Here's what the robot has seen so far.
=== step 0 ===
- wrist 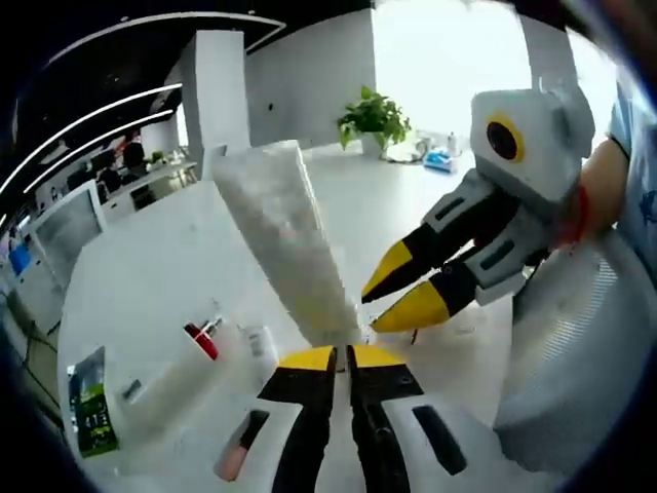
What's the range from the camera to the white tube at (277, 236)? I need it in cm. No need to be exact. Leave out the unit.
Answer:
10
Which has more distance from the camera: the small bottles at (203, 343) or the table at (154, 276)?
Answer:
table
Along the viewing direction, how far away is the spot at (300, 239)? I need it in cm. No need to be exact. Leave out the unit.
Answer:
10
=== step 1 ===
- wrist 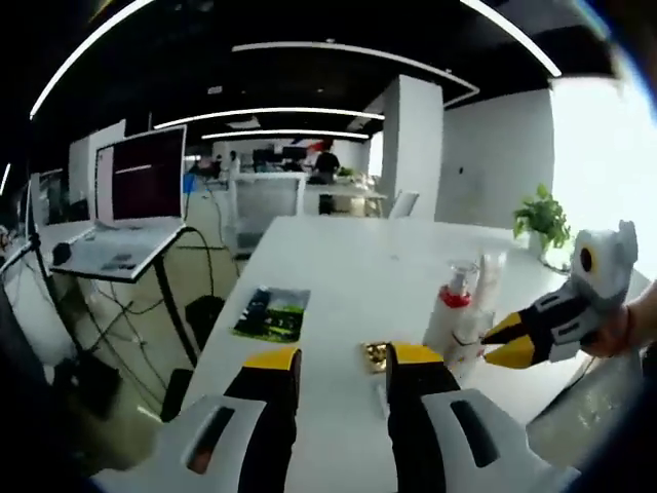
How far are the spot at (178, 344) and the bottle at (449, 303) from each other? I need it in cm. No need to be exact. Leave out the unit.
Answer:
152
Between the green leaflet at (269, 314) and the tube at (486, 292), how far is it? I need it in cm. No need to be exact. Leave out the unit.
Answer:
35
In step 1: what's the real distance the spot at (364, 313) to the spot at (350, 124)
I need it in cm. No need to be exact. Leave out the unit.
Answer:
529
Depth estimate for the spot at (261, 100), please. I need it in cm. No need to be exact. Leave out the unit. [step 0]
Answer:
306
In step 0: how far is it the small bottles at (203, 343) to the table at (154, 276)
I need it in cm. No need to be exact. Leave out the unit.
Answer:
24
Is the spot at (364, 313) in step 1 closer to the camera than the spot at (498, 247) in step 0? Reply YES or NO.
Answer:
NO
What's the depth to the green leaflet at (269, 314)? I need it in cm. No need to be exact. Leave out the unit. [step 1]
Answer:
37
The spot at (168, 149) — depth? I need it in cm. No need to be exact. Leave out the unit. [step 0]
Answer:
383
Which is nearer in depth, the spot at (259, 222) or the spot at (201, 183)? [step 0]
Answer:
spot at (259, 222)
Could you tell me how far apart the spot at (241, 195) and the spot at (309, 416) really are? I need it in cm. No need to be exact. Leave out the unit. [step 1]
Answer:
116
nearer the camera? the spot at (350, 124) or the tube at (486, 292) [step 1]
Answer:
tube at (486, 292)
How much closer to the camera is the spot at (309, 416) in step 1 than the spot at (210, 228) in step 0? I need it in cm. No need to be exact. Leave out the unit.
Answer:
23
